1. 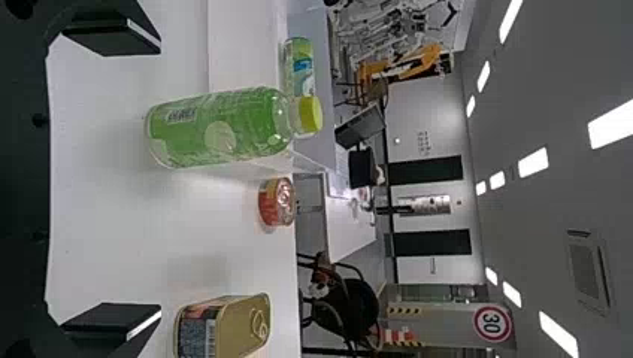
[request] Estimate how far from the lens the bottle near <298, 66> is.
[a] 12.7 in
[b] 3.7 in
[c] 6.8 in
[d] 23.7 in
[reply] [d]
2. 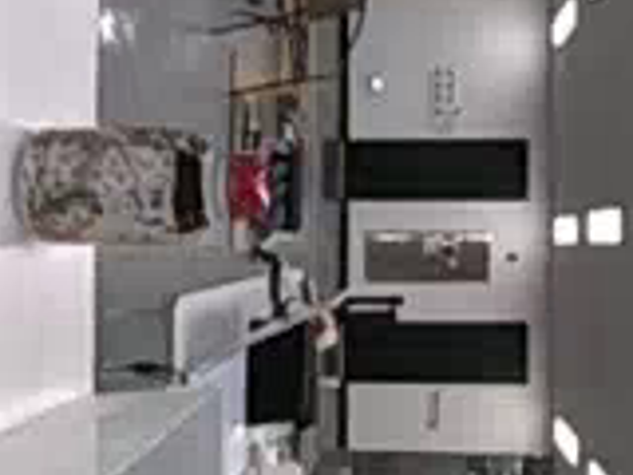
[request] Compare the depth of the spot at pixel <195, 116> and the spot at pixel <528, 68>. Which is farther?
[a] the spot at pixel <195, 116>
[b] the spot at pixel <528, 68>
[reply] [b]
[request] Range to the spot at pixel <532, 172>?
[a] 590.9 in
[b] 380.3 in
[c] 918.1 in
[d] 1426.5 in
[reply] [b]
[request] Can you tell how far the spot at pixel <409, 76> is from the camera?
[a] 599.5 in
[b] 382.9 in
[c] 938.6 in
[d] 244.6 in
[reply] [b]
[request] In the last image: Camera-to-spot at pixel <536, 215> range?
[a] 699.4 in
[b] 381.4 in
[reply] [b]
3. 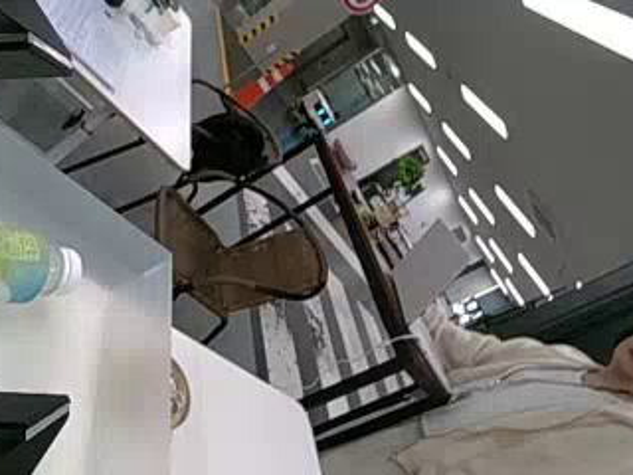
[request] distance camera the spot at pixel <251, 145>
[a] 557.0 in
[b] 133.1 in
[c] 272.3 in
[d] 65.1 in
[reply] [d]
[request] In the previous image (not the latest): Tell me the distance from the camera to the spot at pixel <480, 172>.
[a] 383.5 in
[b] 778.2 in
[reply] [a]
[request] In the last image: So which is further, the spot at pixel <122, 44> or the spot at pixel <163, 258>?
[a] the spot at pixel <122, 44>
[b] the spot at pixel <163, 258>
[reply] [a]
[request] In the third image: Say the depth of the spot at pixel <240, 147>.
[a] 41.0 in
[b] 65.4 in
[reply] [b]
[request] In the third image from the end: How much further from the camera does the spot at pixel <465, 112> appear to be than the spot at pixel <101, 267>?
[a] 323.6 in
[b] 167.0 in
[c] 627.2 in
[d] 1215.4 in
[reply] [a]
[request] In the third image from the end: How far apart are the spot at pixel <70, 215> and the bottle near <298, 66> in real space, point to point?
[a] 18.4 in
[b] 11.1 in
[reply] [a]
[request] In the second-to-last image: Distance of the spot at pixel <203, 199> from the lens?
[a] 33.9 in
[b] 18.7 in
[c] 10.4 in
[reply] [b]
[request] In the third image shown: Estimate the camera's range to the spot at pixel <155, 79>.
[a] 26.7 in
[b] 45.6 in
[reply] [b]
